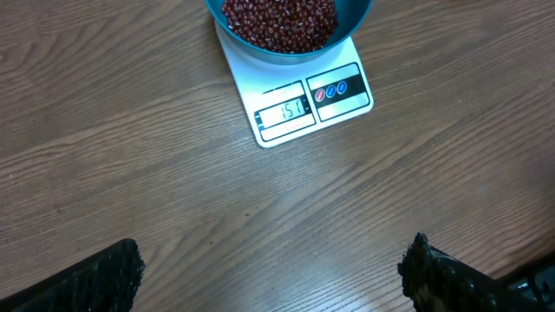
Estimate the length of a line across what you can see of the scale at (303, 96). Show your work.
True size ~ 15.1 cm
Edges: (237, 87), (354, 45)
Size in pixels = sqrt((354 - 237)**2 + (87 - 45)**2) = 124 px
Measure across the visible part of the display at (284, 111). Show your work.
True size ~ 5.2 cm
Edges: (262, 120), (303, 105)
Size in pixels = sqrt((303 - 262)**2 + (120 - 105)**2) = 44 px
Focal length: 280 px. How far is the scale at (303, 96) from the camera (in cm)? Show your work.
Depth = focal length * true size / size in pixels = 280 * 15.1 / 124 = 34.1 cm
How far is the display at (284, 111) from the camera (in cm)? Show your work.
Depth = focal length * true size / size in pixels = 280 * 5.2 / 44 = 33.1 cm
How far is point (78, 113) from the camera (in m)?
0.33
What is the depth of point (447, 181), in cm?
36.1
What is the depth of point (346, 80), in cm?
34.2
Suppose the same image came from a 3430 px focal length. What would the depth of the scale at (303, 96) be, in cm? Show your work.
Depth = focal length * true size / size in pixels = 3430 * 15.1 / 124 = 417.7 cm
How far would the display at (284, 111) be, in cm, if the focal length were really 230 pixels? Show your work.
Depth = focal length * true size / size in pixels = 230 * 5.2 / 44 = 27.2 cm
